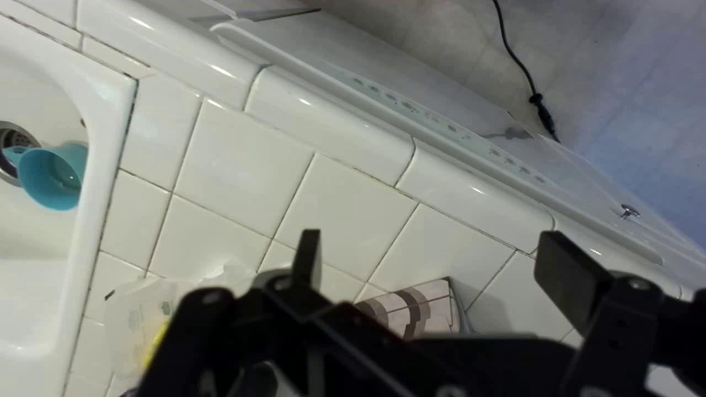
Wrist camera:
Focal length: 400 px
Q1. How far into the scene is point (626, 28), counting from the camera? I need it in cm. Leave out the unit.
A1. 113.4

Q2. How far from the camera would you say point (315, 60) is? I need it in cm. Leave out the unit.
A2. 46.2

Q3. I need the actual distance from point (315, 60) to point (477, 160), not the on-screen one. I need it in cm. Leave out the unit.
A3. 21.4

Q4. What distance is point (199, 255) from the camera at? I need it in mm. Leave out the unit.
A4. 444

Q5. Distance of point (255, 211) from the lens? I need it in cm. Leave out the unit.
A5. 41.3

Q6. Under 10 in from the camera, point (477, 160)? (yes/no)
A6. no

